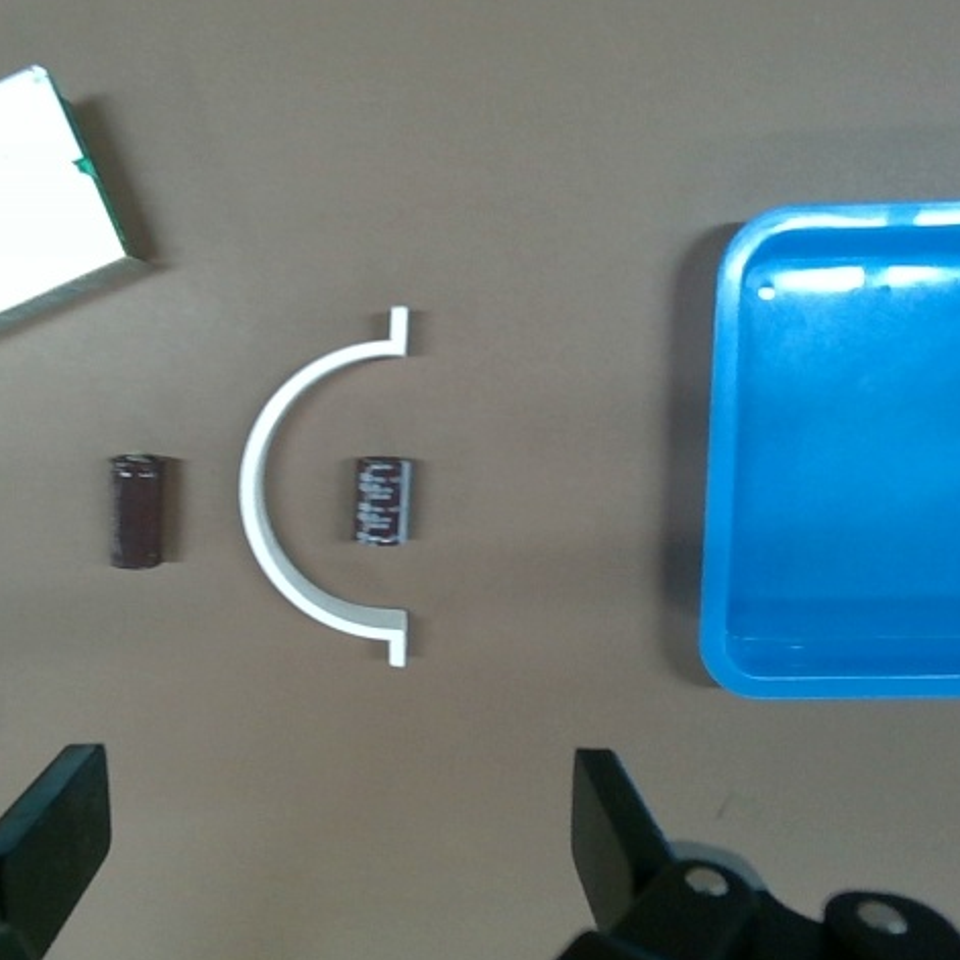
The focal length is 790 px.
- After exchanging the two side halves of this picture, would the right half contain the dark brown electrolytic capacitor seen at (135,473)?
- yes
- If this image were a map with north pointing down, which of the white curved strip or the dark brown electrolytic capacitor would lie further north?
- the white curved strip
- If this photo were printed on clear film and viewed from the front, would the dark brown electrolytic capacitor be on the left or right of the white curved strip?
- left
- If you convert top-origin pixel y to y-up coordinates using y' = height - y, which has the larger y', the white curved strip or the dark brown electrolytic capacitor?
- the dark brown electrolytic capacitor
